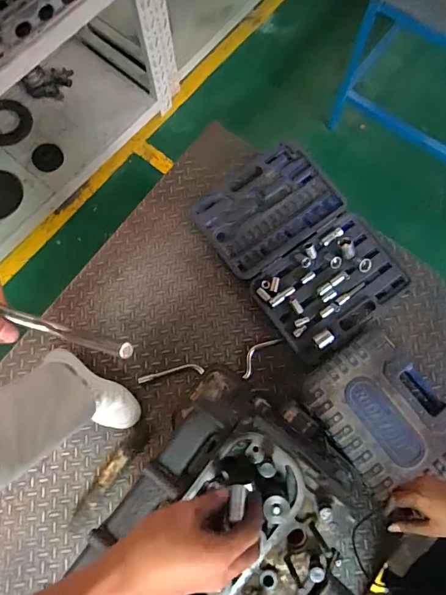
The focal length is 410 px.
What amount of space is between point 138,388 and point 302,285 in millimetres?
523

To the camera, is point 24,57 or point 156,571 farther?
point 24,57

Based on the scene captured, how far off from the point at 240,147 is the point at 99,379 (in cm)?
78.6

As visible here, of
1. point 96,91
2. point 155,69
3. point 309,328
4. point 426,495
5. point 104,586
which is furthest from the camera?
point 96,91

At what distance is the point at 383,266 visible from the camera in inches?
44.23

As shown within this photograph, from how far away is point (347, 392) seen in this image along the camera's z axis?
1.016 meters

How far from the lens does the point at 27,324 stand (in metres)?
0.359

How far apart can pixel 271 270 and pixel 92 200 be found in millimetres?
1242

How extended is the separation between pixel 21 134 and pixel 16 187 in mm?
255

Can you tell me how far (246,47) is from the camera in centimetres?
222.6

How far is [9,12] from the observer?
1.186m

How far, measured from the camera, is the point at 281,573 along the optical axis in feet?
1.660

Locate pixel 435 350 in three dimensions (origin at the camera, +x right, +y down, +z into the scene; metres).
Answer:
(0.567, 0.141, 1.099)

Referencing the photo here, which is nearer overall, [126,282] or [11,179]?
[126,282]

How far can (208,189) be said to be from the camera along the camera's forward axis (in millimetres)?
1213

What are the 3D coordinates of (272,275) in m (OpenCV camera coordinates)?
(0.136, -0.059, 1.123)

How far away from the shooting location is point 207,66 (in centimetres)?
222.4

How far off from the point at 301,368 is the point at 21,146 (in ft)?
5.699

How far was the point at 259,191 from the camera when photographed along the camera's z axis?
1178 millimetres

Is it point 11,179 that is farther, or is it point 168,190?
point 11,179

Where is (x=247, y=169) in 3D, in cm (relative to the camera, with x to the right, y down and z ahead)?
(7.0, -37.2, 119.7)

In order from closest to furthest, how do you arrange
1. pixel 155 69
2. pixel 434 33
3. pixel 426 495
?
pixel 426 495 → pixel 434 33 → pixel 155 69

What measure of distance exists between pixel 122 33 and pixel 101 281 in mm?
1537
